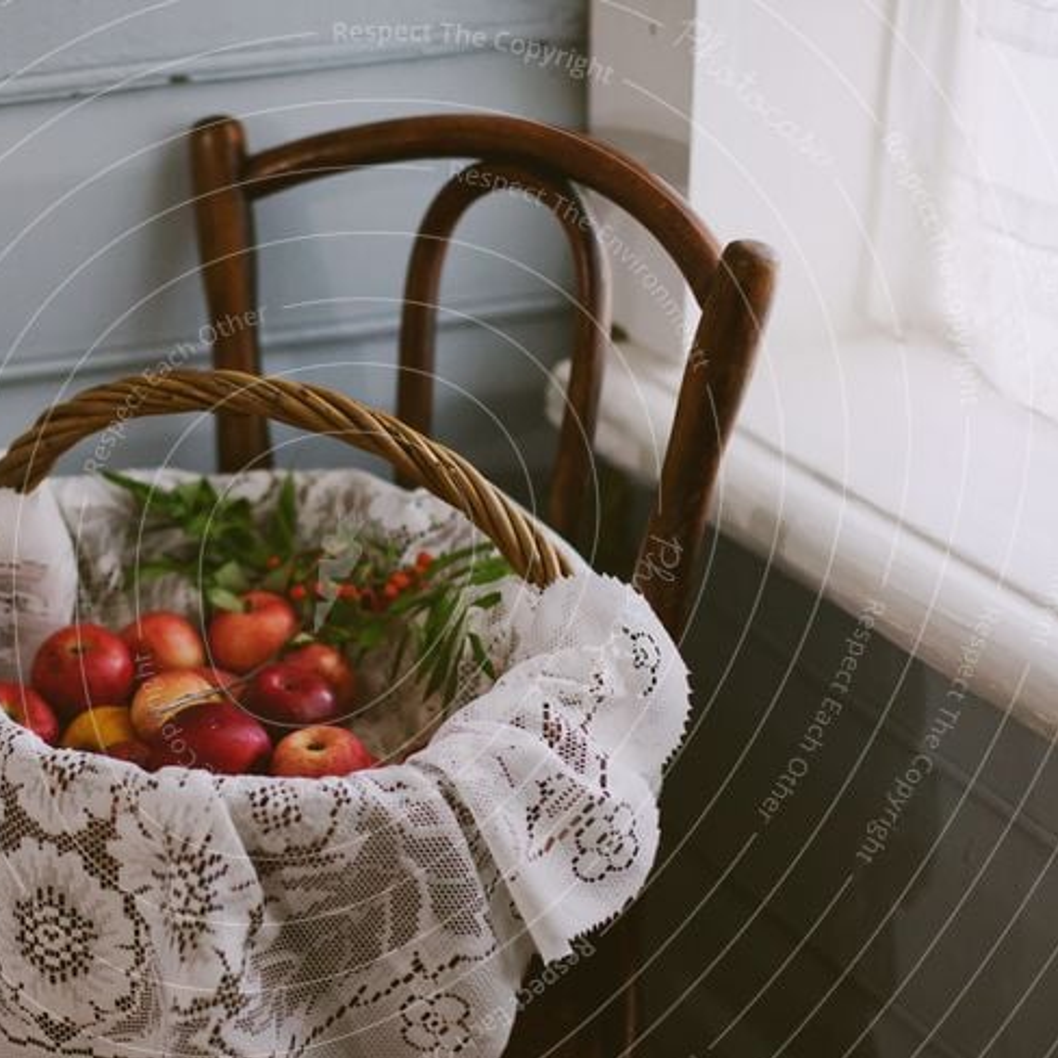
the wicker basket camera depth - 130 cm.
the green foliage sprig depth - 150 cm.
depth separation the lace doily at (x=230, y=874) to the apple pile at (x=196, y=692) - 22 cm.
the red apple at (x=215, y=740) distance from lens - 135 cm.
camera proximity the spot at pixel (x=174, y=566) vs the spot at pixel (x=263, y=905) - The spot at pixel (x=263, y=905).
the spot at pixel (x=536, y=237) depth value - 163 cm.
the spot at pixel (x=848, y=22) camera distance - 151 cm.
